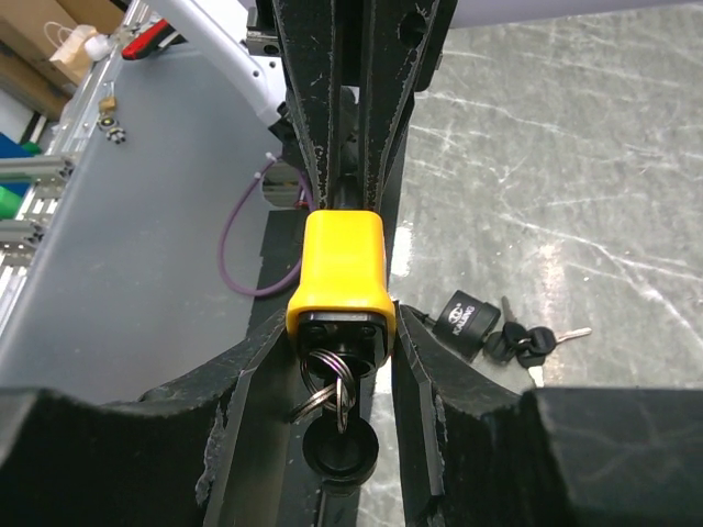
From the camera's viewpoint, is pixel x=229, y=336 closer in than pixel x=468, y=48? Yes.
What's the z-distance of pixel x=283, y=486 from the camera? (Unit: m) 0.43 m.
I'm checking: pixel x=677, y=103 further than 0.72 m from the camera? No.
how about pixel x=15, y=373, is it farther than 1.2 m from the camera No.
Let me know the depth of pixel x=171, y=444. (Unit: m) 0.05 m.
